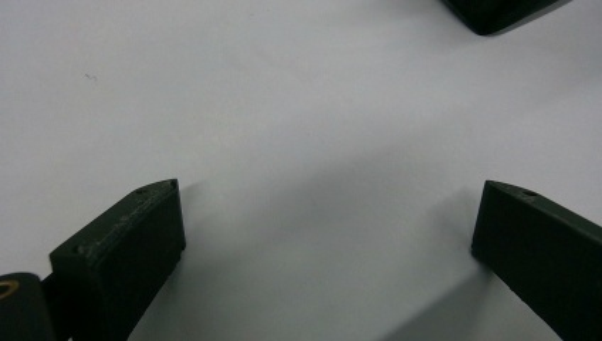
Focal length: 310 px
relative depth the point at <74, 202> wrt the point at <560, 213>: 45 millimeters
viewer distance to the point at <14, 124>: 122 millimeters
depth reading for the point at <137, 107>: 125 millimeters
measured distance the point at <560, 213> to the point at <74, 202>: 139 millimeters
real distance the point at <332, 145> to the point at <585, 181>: 88 millimeters
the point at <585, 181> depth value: 106 millimeters
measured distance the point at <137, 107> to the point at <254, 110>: 49 millimeters
